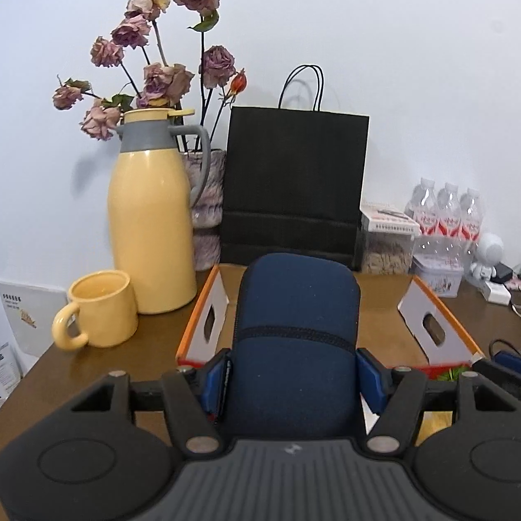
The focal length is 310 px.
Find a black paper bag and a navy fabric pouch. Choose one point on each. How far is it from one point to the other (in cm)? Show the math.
Black paper bag: pixel (294, 169), depth: about 52.2 cm
Navy fabric pouch: pixel (294, 378), depth: about 12.2 cm
Difference across the image: about 24.0 cm
Depth difference = 52.2 - 12.2 = 40.0 cm
Total distance = sqrt(difference across the image^2 + depth difference^2) = sqrt(24.0^2 + 40.0^2) = 46.6 cm
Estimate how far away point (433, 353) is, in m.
0.390
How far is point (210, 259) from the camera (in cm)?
60.0
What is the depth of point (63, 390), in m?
0.278
